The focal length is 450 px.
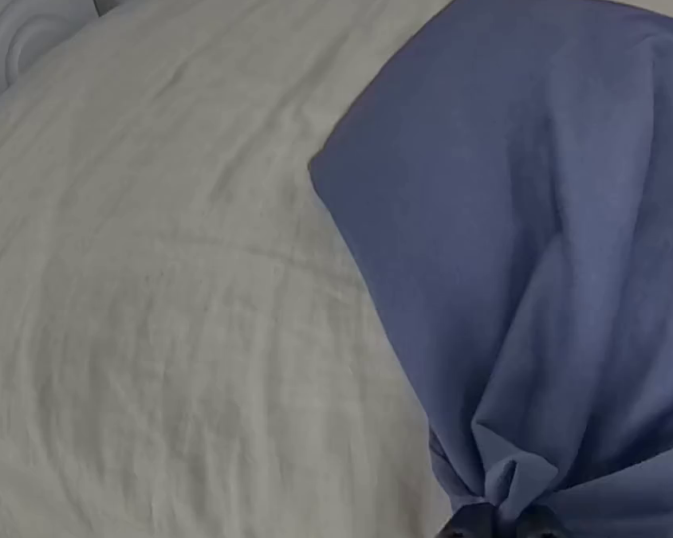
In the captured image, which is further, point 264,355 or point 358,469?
point 264,355

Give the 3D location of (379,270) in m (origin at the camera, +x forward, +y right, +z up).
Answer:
(0.192, 0.018, -0.001)

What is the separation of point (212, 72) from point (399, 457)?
0.383 metres

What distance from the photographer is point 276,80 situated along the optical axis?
13.57 inches

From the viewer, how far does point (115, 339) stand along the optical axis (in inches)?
8.28

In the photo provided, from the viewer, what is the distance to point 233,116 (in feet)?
1.054

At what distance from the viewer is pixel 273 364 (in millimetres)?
175

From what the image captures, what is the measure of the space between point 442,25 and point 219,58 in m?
0.217

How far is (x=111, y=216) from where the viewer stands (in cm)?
28.4

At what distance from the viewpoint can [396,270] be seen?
190 mm

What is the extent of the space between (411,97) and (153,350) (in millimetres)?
202

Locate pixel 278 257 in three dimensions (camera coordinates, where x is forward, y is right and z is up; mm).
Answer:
(212, -27, 6)

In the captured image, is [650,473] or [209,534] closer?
[650,473]

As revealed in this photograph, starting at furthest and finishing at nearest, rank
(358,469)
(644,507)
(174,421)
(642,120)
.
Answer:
(642,120)
(174,421)
(358,469)
(644,507)

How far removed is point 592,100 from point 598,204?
8.9cm

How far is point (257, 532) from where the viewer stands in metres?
0.139

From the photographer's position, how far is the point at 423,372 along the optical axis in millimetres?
155

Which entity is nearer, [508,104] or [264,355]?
[264,355]

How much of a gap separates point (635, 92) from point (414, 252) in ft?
0.597

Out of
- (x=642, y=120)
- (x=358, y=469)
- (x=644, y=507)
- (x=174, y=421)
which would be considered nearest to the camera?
(x=644, y=507)

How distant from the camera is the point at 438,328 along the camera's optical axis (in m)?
0.169

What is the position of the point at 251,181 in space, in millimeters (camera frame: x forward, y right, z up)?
(259, -50, 49)

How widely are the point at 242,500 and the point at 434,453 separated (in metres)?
0.071
